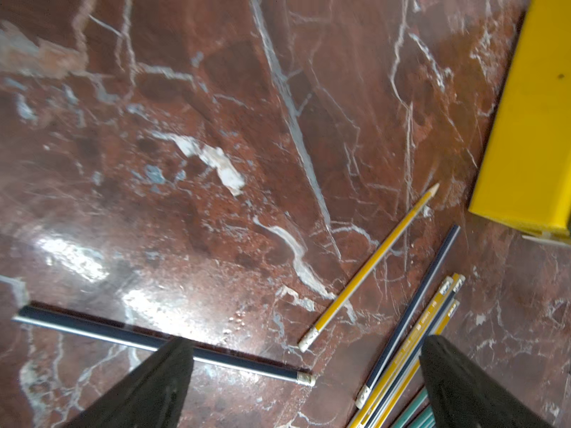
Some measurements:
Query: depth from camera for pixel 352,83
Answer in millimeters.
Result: Approximately 170 mm.
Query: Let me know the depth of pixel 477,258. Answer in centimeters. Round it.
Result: Approximately 25 cm.
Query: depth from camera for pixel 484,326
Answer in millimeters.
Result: Approximately 280 mm.
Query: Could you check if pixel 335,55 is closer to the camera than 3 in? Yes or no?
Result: No.
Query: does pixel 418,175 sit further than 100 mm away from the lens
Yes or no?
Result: Yes.
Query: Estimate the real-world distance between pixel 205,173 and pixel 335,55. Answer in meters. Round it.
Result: Approximately 0.12 m.
